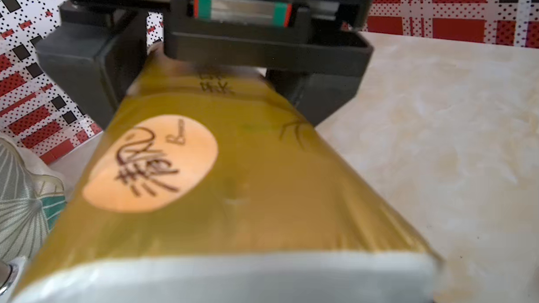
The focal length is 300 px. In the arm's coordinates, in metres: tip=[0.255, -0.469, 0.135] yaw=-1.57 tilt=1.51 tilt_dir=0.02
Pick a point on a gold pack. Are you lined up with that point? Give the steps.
Gold pack: pixel (225, 173)
Spot straight below the gripper: (227, 281)
Error right in the picture ≈ 0.016 m
Error up in the picture ≈ -0.010 m (measured in the arm's xy plane; from this camera angle, the point appears above the landing spot)
Picture right, in the arm's axes = (cos(yaw), sin(yaw)) = (cos(-1.57), sin(-1.57)) = (0.001, -1.000)
Picture up, in the arm's axes = (-sin(yaw), cos(yaw)) = (1.000, 0.001)
Move = error right × picture right + error up × picture up = 0.016 × (0.001, -1.000) + (-0.010) × (1.000, 0.001) = (-0.010, -0.016) m
New position = tip + move = (0.255, -0.469) + (-0.010, -0.016) = (0.245, -0.485) m
Distance to move = √((-0.010)² + (-0.016)²) = 0.019 m
Lined up (within 0.02 m)? 0.019 < 0.02, so yes
